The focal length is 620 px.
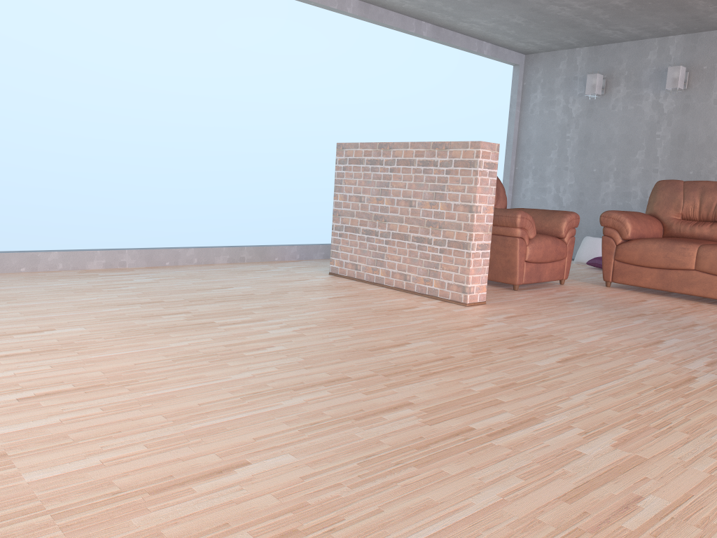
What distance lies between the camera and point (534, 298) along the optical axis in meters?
4.53

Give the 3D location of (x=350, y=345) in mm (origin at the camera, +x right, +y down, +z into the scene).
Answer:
(-37, 355, 2878)

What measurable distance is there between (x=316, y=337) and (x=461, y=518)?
1.65m

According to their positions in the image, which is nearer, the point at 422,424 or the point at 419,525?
the point at 419,525

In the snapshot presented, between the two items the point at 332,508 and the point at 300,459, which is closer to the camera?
the point at 332,508

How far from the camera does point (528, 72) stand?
25.4 feet

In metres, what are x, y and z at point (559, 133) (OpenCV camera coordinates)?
(2.42, -1.63, 7.47)

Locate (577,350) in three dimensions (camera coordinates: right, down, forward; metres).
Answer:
(1.08, 0.40, 3.05)

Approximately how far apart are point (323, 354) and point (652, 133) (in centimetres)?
548

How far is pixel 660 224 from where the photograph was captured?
557cm

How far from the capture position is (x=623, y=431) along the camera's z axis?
2.02 metres

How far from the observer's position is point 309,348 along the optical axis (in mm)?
2787

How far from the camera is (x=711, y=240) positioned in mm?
5231

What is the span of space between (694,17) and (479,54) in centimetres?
227

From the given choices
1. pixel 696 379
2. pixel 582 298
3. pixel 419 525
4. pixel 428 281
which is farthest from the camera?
pixel 582 298

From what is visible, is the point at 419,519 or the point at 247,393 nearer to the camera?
the point at 419,519

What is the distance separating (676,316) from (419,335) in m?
2.06

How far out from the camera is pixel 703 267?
15.5ft

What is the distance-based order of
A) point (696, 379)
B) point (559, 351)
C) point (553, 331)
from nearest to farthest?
point (696, 379) < point (559, 351) < point (553, 331)

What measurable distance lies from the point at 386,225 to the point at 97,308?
6.85ft

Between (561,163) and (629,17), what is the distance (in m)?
1.92

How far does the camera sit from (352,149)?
4.79 meters

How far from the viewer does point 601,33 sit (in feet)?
21.4
